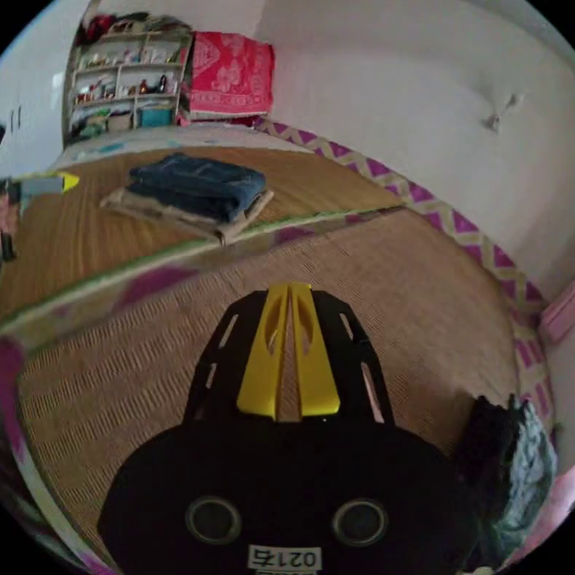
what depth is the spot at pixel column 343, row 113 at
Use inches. That's 61.1 in.
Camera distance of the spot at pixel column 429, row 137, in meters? About 1.183 m from the camera.
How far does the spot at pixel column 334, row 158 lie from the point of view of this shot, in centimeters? Approximately 181.2 cm.
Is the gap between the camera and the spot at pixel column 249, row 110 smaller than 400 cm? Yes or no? Yes.
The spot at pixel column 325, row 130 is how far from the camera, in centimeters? It's roughly 174.4 cm from the lens.
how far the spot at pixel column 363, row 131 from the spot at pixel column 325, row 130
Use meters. I'd say 0.428 m.
